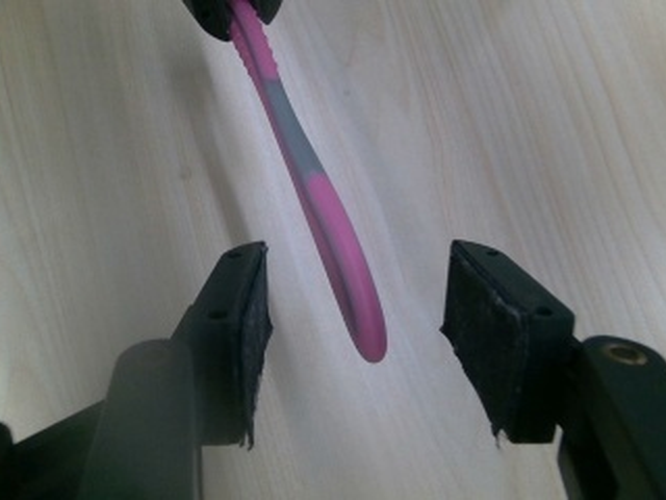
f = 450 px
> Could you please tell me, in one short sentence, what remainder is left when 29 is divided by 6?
The remainder is 5 when 29 is divided by 6.
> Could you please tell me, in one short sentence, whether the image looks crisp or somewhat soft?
The image looks somewhat soft, with little fine detail.
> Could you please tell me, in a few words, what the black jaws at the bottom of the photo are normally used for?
Gripping and holding objects.
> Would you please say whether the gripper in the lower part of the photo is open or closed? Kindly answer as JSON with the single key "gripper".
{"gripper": "open"}
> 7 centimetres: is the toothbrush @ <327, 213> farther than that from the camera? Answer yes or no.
yes
